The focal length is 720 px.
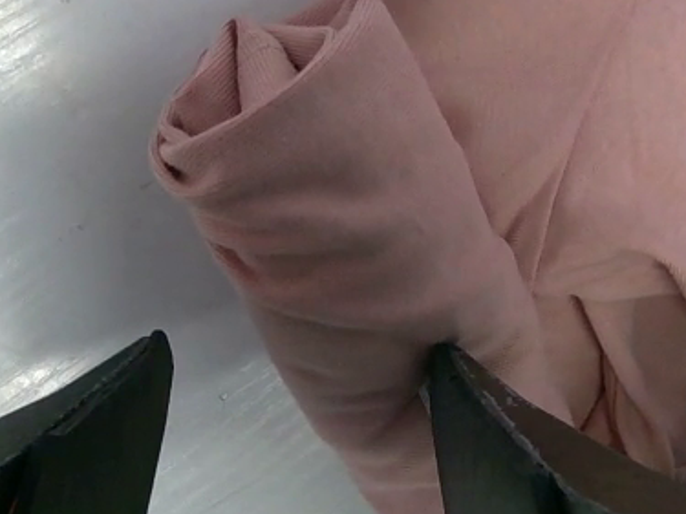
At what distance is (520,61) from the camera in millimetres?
162

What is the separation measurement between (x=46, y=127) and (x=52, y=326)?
0.146 feet

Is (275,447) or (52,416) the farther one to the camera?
(275,447)

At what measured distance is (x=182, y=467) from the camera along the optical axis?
18.1 cm

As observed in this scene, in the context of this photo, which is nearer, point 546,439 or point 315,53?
point 546,439

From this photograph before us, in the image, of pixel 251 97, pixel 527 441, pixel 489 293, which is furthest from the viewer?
pixel 489 293

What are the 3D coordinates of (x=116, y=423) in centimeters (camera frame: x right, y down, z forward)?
(-3.6, 2.6, 11.2)

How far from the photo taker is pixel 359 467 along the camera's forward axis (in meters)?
0.159

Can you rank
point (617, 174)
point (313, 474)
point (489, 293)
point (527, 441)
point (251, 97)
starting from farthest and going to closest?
1. point (313, 474)
2. point (617, 174)
3. point (489, 293)
4. point (251, 97)
5. point (527, 441)

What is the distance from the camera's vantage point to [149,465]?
13.3cm

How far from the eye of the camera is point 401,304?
140mm

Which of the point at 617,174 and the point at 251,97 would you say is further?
the point at 617,174

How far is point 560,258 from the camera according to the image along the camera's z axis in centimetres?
17.6

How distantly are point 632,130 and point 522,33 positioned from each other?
0.121ft

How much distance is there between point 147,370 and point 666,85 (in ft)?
0.446

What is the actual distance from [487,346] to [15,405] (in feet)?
0.354

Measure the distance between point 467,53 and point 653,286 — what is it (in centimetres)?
8.0

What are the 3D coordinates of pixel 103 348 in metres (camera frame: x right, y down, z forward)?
(-0.055, 0.021, 0.164)

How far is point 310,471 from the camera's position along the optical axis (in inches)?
7.62

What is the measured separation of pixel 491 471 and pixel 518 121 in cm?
9.2

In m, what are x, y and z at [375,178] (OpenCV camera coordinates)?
(0.006, -0.014, 0.132)

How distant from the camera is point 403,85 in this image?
13.8 cm

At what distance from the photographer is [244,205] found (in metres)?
0.126
